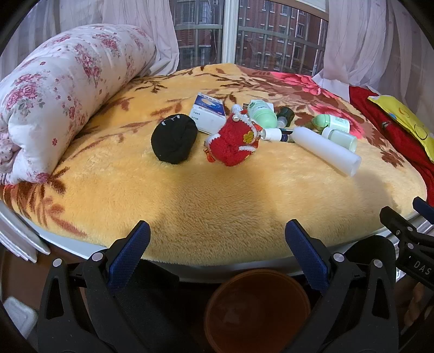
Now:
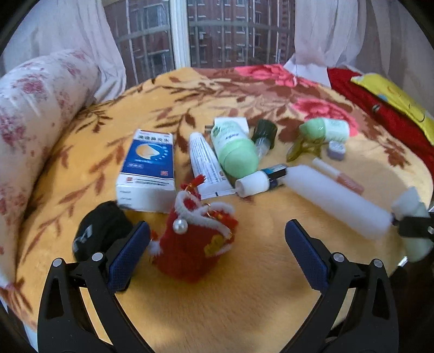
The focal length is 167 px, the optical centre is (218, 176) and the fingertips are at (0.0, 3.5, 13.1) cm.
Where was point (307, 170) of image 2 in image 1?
[306, 129]
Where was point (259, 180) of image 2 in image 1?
[276, 132]
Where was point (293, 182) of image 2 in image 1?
[297, 135]
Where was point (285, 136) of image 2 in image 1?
[299, 123]
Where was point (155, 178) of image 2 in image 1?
[215, 112]
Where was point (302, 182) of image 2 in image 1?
[302, 135]
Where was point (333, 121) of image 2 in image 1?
[337, 118]
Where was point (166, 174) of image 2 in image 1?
[221, 113]
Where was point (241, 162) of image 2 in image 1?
[266, 121]
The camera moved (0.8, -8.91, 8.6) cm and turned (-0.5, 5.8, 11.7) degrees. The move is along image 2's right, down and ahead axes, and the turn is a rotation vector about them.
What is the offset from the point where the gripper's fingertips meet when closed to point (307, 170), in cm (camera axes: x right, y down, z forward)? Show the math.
In image 1: (306, 129)
Lens distortion: too large to triangulate
Depth by eye ~ 14.2 cm
Right of the camera ~ 8.4 cm
Down from the camera ~ -0.6 cm
From the fingertips = (right, down, depth) - fingertips = (8.4, -0.6, 14.2) - (0.0, 3.5, 13.1) = (8.4, -4.1, 1.1) cm
Between the fingers? no
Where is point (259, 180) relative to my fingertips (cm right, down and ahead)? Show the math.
In image 1: (276, 132)
Lens distortion: too large to triangulate
Depth by eye ~ 16.2 cm
Right of the camera = (x - centre x) * depth / focal length = (259 - 218) * 16.2 / 167 = 4.0 cm
Down from the camera = (y - centre y) * depth / focal length = (180 - 176) * 16.2 / 167 = 0.4 cm
From the fingertips = (right, down, depth) - fingertips = (4.0, 0.4, 16.2) - (0.0, 3.5, 13.1) = (4.0, -3.1, 3.1) cm
Between the fingers? no
